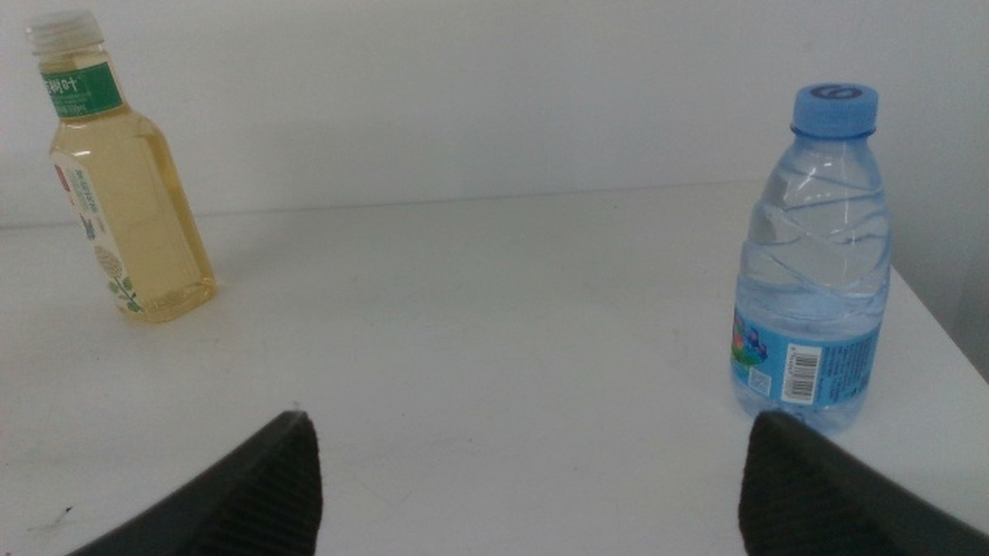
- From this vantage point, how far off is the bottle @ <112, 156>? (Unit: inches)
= 17.4
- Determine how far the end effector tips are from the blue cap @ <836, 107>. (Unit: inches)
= 8.8
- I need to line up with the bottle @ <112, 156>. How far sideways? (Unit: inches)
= 9.8 to the left
